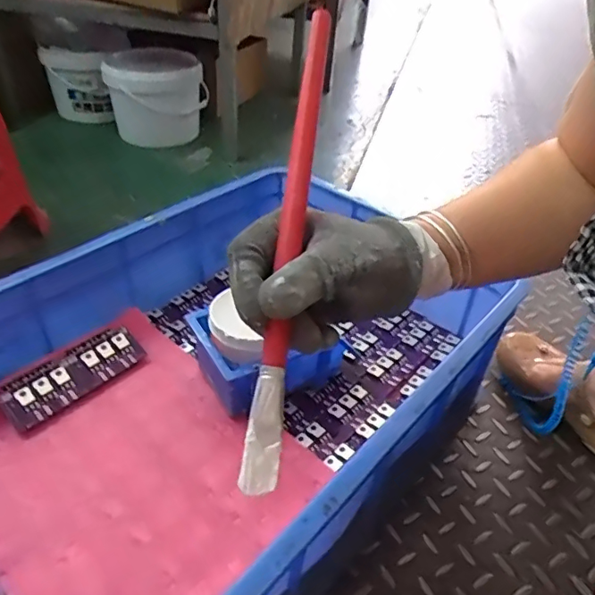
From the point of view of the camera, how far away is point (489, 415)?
70.3 centimetres

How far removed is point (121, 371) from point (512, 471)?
48.8 cm

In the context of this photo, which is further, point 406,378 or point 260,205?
point 260,205

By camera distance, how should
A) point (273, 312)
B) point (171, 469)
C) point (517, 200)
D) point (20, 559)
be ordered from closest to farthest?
point (273, 312), point (517, 200), point (20, 559), point (171, 469)

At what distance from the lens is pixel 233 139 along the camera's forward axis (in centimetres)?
126.5

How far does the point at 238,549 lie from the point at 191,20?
986 mm

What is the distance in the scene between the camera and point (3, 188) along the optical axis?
0.757m

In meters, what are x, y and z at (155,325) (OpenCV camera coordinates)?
(-0.189, 0.038, 0.698)

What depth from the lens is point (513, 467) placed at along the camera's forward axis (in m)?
0.649

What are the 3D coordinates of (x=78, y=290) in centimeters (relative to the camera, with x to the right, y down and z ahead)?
(-26.0, -0.8, 61.9)

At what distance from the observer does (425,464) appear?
0.646 meters

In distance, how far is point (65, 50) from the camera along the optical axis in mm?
1123

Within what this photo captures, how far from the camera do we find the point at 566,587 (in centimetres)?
53.7

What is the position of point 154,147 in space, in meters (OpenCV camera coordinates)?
(-0.332, -0.346, 1.213)

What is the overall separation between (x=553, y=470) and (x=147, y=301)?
0.562 metres

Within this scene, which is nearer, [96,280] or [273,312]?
[273,312]

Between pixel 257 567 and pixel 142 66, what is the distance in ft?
3.687

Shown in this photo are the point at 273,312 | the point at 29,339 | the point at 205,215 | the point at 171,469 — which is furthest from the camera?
the point at 205,215

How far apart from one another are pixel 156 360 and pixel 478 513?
0.416m

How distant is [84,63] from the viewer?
1.202 meters

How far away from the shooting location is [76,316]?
2.056 ft

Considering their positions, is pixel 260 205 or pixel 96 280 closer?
pixel 96 280

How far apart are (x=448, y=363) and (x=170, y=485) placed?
295 millimetres
